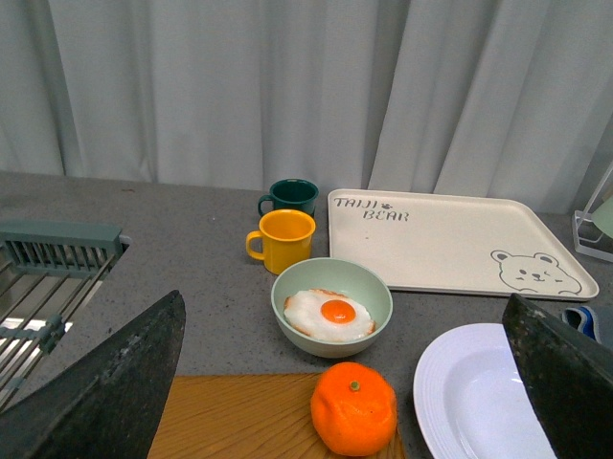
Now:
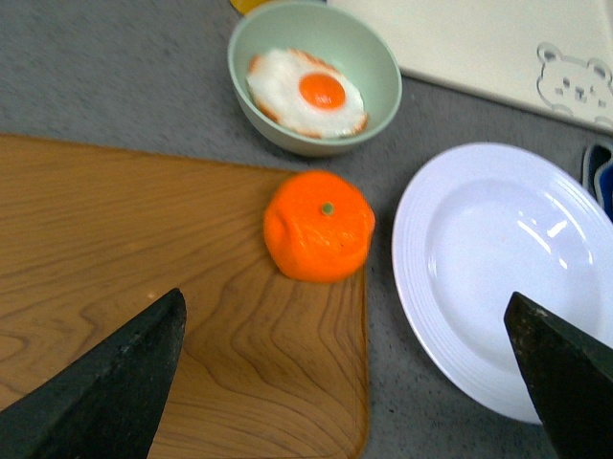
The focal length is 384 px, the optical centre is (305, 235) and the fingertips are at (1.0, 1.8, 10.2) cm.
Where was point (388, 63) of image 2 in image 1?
[378, 284]
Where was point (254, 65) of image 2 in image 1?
[287, 303]
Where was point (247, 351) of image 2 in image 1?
out of view
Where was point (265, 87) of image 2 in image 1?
[298, 316]
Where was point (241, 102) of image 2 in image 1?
[283, 328]
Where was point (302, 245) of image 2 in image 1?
[341, 416]
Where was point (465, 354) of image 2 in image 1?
out of view
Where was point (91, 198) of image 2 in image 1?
[181, 414]
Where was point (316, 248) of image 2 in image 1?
[353, 418]
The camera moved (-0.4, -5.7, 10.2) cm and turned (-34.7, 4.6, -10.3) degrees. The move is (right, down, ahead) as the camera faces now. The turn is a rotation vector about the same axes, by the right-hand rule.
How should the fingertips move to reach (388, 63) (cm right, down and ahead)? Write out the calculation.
In image 1: (378, 284)
Lens distortion: small
With the camera's turn undone = (378, 284) rotated by (34.7, -4.6, 10.3) degrees = (364, 50)
Shift in x = 364 - 388 = -24 px
Pixels from centre = 364 - 305 = 59 px
Depth = (focal length * move right - pixels from centre * move ahead) / shift = (384 * (-0.4) - 59 * 10.2) / (-24) = (-153.6 - 601.8) / (-24) = -755.4 / (-24) = 31.5 cm
Right of the camera = (x - centre x) * depth / focal length = (388 - 305) * 31.5 / 384 = 6.8 cm
Down from the camera = (y - centre y) * depth / focal length = (63 - 235) * 31.5 / 384 = -14.1 cm
From the fingertips = (right, down, depth) - fingertips = (6.8, -14.1, 31.5) - (1.0, 1.8, 10.2) = (5.8, -15.9, 21.3) cm
Would the fingertips close on that exact spot? no
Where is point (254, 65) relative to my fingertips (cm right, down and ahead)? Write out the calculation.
In image 1: (287, 303)
Lens distortion: small, but the point shifts too little to triangulate reliably
Depth ~ 31.0 cm
Right of the camera = (x - centre x) * depth / focal length = (254 - 305) * 31.0 / 384 = -4.1 cm
Down from the camera = (y - centre y) * depth / focal length = (65 - 235) * 31.0 / 384 = -13.7 cm
From the fingertips = (right, down, depth) - fingertips = (-4.1, -13.7, 31.0) - (1.0, 1.8, 10.2) = (-5.1, -15.5, 20.8) cm
Would the fingertips close on that exact spot? no
